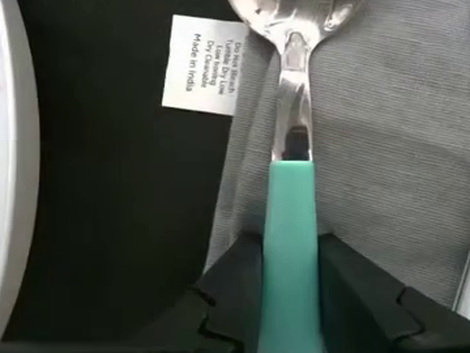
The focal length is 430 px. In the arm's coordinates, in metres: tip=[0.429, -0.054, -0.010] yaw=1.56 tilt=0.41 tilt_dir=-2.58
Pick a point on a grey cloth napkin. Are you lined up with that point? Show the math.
Grey cloth napkin: pixel (402, 148)
Going straight down, the gripper lands at: (296, 257)
Error right in the picture ≈ 0.026 m
Error up in the picture ≈ 0.027 m
Picture right, in the arm's axes = (cos(yaw), sin(yaw)) = (cos(1.56), sin(1.56)) = (0.011, 1.000)
Picture up, in the arm's axes = (-sin(yaw), cos(yaw)) = (-1.000, 0.011)
Move = error right × picture right + error up × picture up = 0.026 × (0.011, 1.000) + 0.027 × (-1.000, 0.011) = (-0.027, 0.026) m
Goal = tip + move = (0.429, -0.054) + (-0.027, 0.026) = (0.402, -0.028) m
Length of the move = √((-0.027)² + 0.026²) = 0.037 m
Lined up (within 0.02 m)? 0.037 ≥ 0.02, so no
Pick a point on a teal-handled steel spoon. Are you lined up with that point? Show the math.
Teal-handled steel spoon: pixel (290, 187)
Going straight down, the gripper lands at: (296, 257)
Error right in the picture ≈ 0.000 m
Error up in the picture ≈ 0.018 m
Picture right, in the arm's axes = (cos(yaw), sin(yaw)) = (cos(1.56), sin(1.56)) = (0.011, 1.000)
Picture up, in the arm's axes = (-sin(yaw), cos(yaw)) = (-1.000, 0.011)
Move = error right × picture right + error up × picture up = 0.000 × (0.011, 1.000) + 0.018 × (-1.000, 0.011) = (-0.018, 0.000) m
Goal = tip + move = (0.429, -0.054) + (-0.018, 0.000) = (0.411, -0.054) m
Length of the move = √((-0.018)² + 0.000²) = 0.018 m
Lined up (within 0.02 m)? 0.018 < 0.02, so yes
